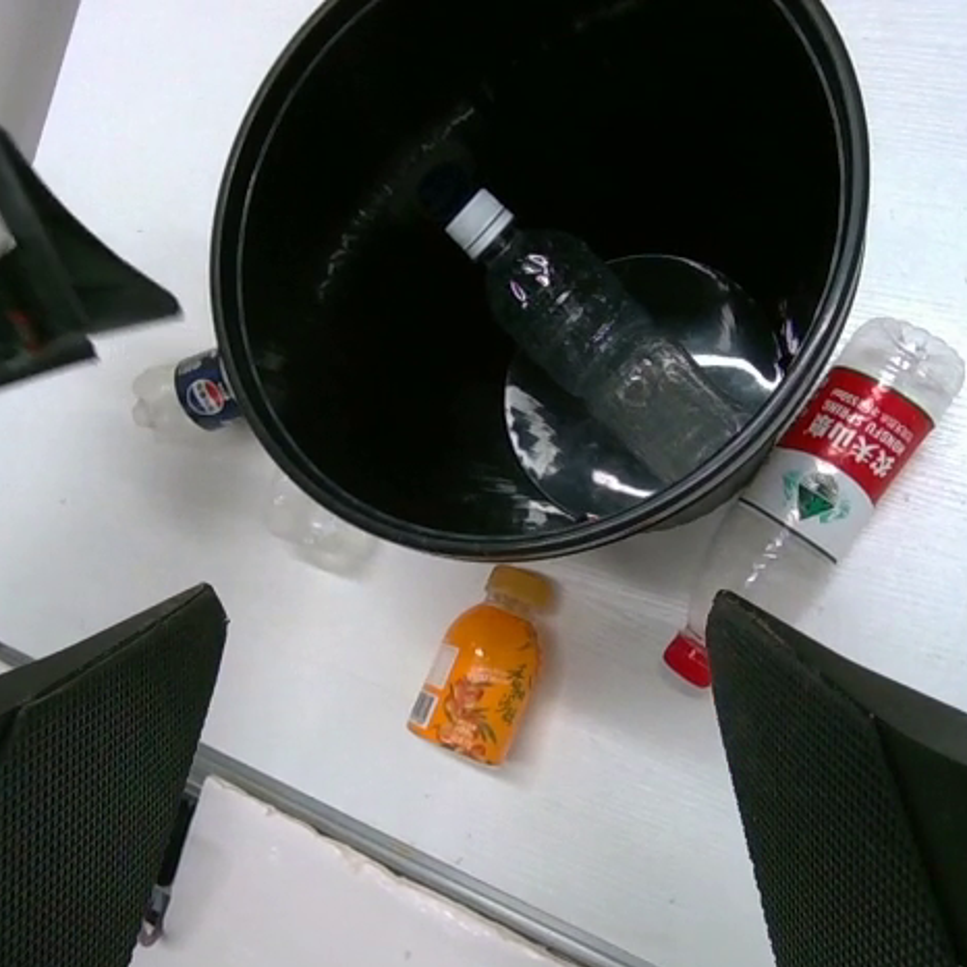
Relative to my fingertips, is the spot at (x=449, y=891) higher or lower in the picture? lower
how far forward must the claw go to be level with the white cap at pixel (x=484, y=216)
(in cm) 29.6
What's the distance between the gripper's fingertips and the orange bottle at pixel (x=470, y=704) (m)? 0.341
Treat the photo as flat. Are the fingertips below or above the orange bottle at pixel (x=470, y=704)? above
